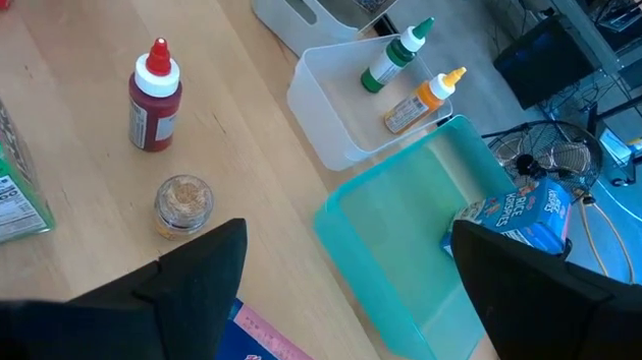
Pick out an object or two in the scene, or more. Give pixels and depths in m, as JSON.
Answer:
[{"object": "red-capped bottle", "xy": [155, 96], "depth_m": 0.227}, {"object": "small round jar", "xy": [184, 201], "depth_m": 0.234}]

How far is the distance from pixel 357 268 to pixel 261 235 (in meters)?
0.094

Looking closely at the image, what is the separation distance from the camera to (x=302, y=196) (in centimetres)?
34.9

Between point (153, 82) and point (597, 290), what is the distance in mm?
241

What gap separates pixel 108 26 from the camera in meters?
0.318

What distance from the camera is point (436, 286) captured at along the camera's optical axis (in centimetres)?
38.8

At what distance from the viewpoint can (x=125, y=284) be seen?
64mm

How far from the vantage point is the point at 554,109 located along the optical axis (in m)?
2.641

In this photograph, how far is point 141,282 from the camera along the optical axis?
0.212 feet

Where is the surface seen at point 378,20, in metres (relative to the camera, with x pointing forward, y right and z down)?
(0.515, 0.090, -0.250)

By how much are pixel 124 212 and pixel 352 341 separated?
232 mm

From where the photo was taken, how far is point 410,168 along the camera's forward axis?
440 millimetres

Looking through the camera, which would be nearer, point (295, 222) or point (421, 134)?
point (295, 222)

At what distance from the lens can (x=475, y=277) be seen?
9.2cm

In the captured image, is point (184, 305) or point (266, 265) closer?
point (184, 305)

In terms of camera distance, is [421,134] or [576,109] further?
[576,109]

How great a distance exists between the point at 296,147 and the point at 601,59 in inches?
107.29

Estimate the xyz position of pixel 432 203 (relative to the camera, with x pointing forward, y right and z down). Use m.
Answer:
(0.436, 0.147, 0.031)
